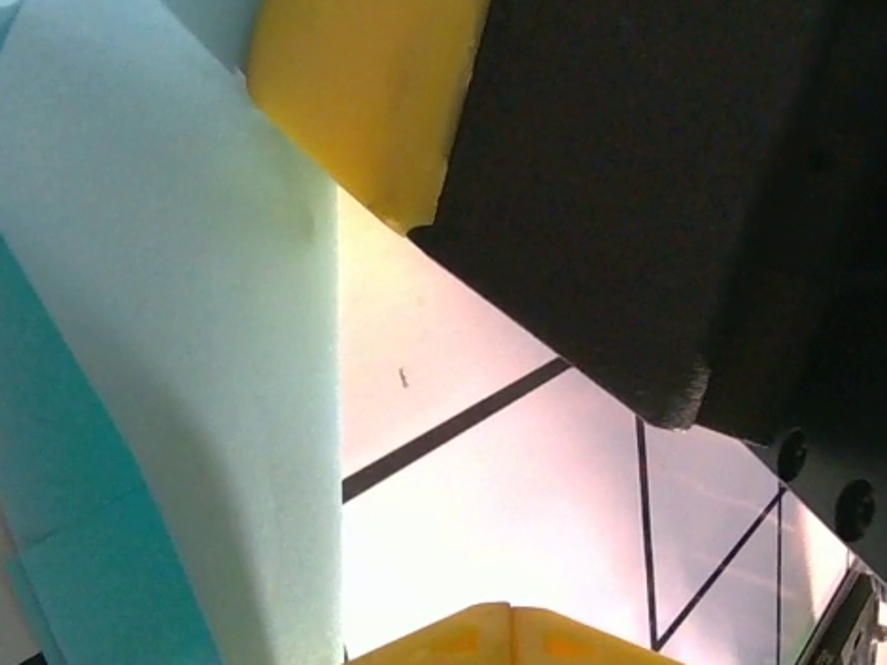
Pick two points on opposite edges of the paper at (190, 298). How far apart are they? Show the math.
True size ≈ 4.0 cm
Endpoints: (77, 358), (333, 224)
Apparent size = √((333 - 77)² + (358 - 224)²) = 289 px
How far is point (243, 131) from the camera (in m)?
0.097
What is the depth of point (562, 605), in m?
0.175
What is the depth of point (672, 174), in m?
0.072
